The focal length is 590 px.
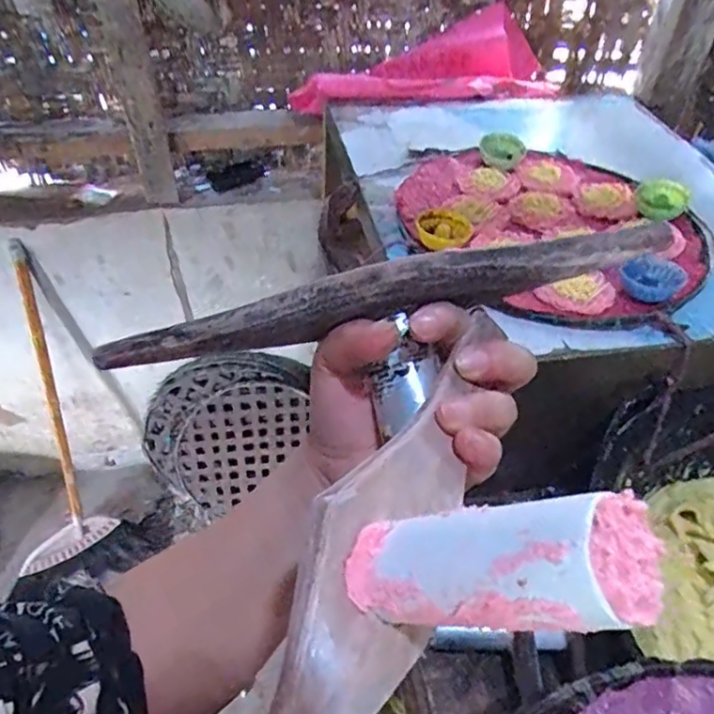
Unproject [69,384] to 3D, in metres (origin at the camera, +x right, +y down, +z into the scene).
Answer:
(-0.683, 0.066, 1.408)

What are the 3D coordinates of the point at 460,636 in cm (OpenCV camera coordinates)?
(9.9, 26.8, 56.9)

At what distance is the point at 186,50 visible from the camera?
1.059 m

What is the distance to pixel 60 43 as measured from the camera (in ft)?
3.456

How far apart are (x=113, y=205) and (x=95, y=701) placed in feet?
3.282

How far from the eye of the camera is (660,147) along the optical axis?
0.881 m

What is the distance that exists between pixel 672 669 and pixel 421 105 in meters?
0.845

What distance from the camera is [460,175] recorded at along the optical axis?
2.539ft

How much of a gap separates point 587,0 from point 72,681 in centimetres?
129.9

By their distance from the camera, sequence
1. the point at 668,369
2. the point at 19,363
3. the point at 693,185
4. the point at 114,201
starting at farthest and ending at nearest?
the point at 19,363 > the point at 114,201 > the point at 693,185 > the point at 668,369

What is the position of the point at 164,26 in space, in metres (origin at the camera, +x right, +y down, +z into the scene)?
(-0.326, -0.560, 1.008)

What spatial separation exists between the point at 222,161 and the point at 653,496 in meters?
0.961

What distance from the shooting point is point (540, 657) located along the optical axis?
567 millimetres

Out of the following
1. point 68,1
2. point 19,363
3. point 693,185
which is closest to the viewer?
point 693,185

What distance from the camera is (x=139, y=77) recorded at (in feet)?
3.092

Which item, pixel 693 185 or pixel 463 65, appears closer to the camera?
pixel 693 185

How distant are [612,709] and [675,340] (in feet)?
1.155

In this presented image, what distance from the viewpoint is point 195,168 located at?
1176 millimetres

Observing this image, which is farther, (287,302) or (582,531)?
(287,302)

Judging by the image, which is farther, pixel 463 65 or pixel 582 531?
pixel 463 65

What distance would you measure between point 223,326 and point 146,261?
103.2cm

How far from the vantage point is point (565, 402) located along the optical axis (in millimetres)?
718

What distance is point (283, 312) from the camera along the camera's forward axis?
25.4 cm
